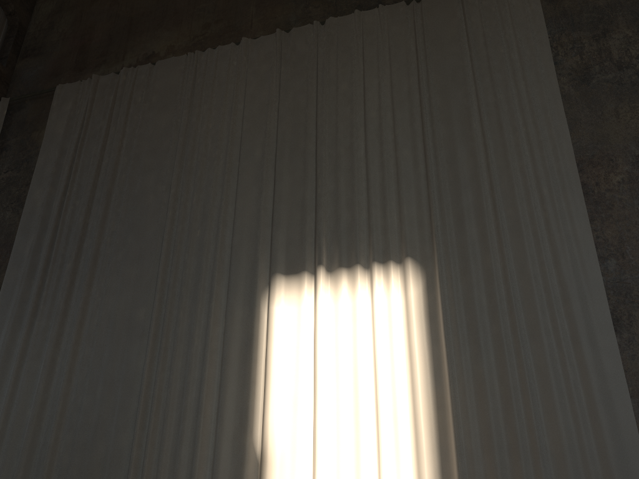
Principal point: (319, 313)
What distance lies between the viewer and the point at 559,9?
7268mm

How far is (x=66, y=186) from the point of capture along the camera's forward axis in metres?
8.27

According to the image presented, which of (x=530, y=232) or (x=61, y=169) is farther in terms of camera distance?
(x=61, y=169)

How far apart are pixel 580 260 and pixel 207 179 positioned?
484 centimetres

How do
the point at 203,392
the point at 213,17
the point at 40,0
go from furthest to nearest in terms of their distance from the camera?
the point at 40,0, the point at 213,17, the point at 203,392

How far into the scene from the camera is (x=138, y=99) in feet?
28.3

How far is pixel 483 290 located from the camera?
5843 mm

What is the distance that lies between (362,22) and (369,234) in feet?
11.8

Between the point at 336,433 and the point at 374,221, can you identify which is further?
the point at 374,221

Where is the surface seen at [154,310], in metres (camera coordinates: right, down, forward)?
(-2.06, -0.04, 6.84)

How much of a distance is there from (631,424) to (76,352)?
6273mm

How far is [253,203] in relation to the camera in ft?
23.6

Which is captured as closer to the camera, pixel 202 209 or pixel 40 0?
pixel 202 209

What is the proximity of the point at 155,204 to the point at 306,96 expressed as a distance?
8.49 feet

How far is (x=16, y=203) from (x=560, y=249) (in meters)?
7.99

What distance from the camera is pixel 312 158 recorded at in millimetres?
7205

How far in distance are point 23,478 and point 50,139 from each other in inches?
212

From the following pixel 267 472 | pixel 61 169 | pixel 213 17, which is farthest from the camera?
pixel 213 17

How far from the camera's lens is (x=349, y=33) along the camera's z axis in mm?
7935

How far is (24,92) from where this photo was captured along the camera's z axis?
9.87 metres

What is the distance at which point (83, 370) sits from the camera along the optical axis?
6860 mm

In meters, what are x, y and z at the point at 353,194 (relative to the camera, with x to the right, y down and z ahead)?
(0.42, -1.47, 6.76)

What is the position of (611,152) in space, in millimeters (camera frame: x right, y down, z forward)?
(3325, -1833, 6236)
